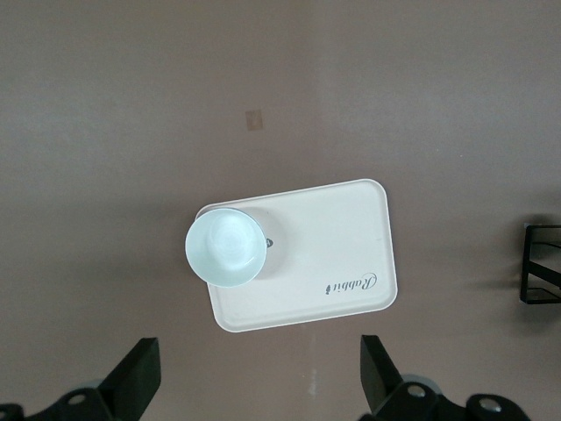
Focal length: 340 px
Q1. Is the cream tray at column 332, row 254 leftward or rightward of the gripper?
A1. Right

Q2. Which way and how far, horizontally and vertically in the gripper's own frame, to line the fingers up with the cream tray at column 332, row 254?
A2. Right 90 mm, down 37 mm

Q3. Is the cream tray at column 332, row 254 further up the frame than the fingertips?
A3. Yes

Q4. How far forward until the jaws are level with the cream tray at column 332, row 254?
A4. 386 mm

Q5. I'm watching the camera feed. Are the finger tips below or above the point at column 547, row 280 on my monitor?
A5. Below

